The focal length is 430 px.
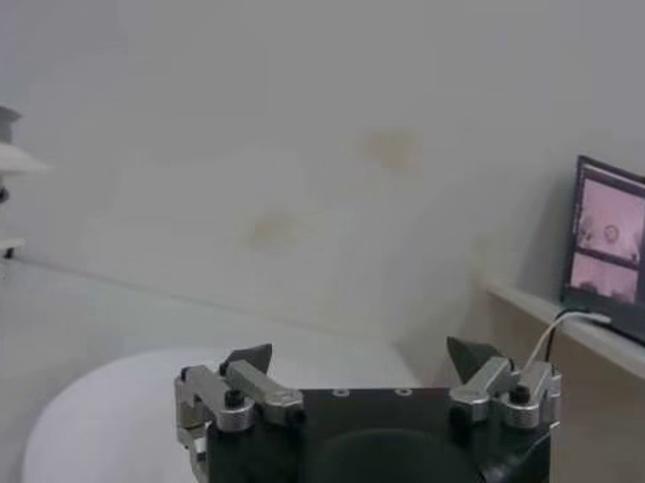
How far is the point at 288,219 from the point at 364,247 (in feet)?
0.44

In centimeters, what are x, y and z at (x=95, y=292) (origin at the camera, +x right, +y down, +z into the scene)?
(-31.7, 7.1, 61.7)

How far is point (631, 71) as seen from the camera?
739mm

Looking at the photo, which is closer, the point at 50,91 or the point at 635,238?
the point at 50,91

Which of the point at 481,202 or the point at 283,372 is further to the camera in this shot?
the point at 481,202

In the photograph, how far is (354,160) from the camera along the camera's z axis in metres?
0.69

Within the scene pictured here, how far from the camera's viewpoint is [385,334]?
0.75 m

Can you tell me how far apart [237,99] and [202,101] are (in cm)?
5.0

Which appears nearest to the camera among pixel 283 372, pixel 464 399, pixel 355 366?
pixel 464 399

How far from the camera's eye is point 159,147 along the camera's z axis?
0.66 m

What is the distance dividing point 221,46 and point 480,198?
0.48m

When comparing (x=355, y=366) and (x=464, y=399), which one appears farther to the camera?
(x=355, y=366)

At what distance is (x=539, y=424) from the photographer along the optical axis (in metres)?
0.14

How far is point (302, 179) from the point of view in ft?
2.26

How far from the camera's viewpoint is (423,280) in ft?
2.44

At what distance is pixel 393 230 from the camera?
0.72 m

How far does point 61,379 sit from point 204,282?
0.984ft

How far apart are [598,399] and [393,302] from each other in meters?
0.44

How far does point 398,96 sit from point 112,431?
589mm

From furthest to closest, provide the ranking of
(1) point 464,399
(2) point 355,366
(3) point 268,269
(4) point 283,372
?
(3) point 268,269 > (2) point 355,366 > (4) point 283,372 > (1) point 464,399

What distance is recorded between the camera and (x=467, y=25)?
0.69 m

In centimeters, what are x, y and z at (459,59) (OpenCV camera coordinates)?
(22.1, -29.4, 69.2)

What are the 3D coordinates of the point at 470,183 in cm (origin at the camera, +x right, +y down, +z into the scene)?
(25.4, -9.9, 72.8)
